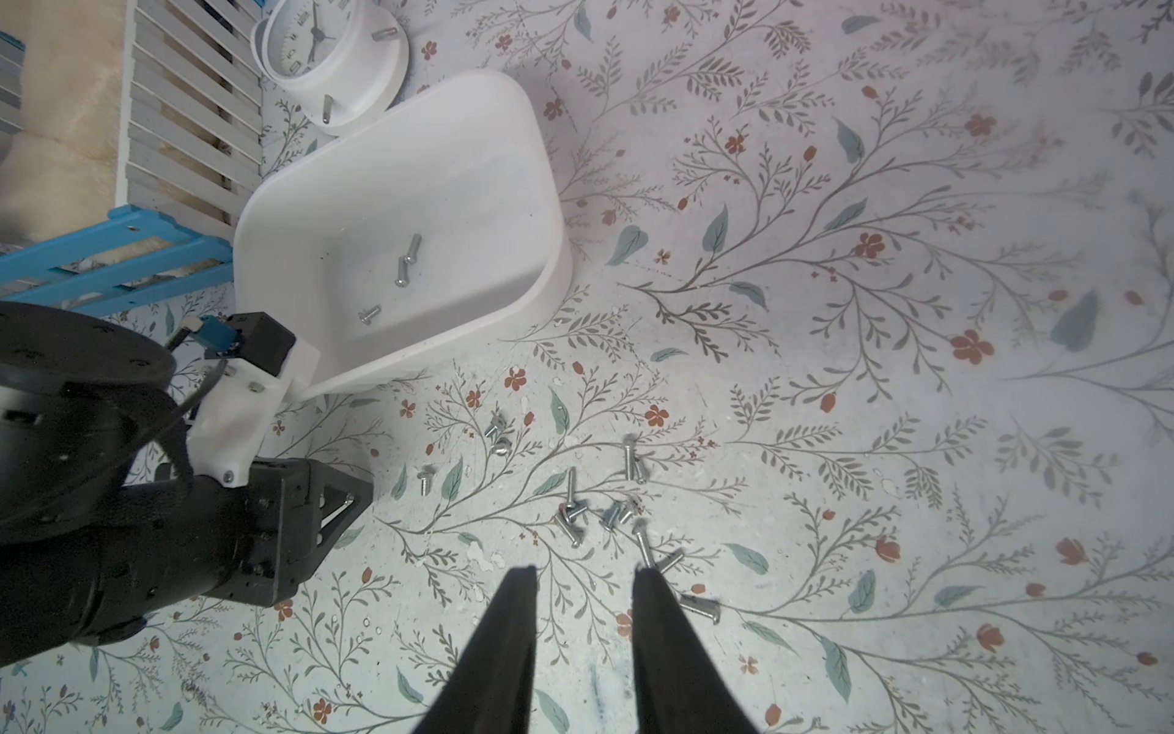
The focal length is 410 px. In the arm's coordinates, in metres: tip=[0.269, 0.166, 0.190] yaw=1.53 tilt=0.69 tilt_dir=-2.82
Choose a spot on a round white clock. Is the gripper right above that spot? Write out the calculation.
Round white clock: pixel (328, 47)
Going straight down, the gripper lands at: (663, 493)
Gap right in the picture ~ -0.257 m
Gap up in the picture ~ 0.326 m
Picture right, in the arm's axes = (cos(yaw), sin(yaw)) = (cos(1.53), sin(1.53)) = (0.041, 0.999)
Picture up, in the arm's axes = (-sin(yaw), cos(yaw)) = (-0.999, 0.041)
Move = gap right * picture right + gap up * picture up = -0.257 * (0.041, 0.999) + 0.326 * (-0.999, 0.041) = (-0.336, -0.243) m
New position = tip + move = (0.269, 0.166) + (-0.336, -0.243) = (-0.067, -0.077) m
Length of the move = sqrt((-0.336)**2 + (-0.243)**2) = 0.415 m
Lined up (within 0.02 m)? 0.415 >= 0.02, so no
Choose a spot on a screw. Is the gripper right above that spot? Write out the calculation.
Screw: pixel (707, 607)
Going straight down, the gripper lands at: (663, 493)
Gap right in the picture ~ 0.025 m
Gap up in the picture ~ -0.061 m
Picture right, in the arm's axes = (cos(yaw), sin(yaw)) = (cos(1.53), sin(1.53)) = (0.041, 0.999)
Picture up, in the arm's axes = (-sin(yaw), cos(yaw)) = (-0.999, 0.041)
Move = gap right * picture right + gap up * picture up = 0.025 * (0.041, 0.999) + (-0.061) * (-0.999, 0.041) = (0.062, 0.022) m
New position = tip + move = (0.269, 0.166) + (0.062, 0.022) = (0.331, 0.188) m
Length of the move = sqrt(0.062**2 + 0.022**2) = 0.066 m
Lined up (within 0.02 m)? 0.066 >= 0.02, so no
